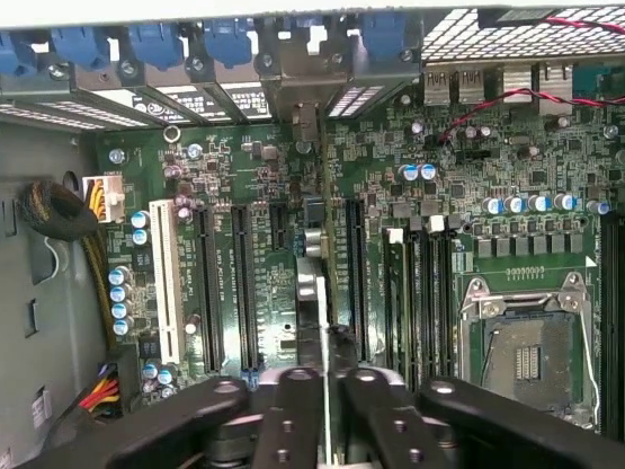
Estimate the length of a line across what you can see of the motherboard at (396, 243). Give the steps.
Real size ~ 27.5 cm
Opposite edges: (106, 226), (601, 255)
Size in pixels = sqrt((601 - 106)**2 + (255 - 226)**2) = 496 px
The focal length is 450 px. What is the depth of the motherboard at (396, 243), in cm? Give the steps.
Depth = focal length * real size / size in pixels = 450 * 27.5 / 496 = 24.9 cm
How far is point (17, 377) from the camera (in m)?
0.17
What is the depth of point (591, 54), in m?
0.20
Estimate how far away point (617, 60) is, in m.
0.21
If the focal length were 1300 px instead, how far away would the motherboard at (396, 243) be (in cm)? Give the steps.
Depth = focal length * real size / size in pixels = 1300 * 27.5 / 496 = 72.1 cm
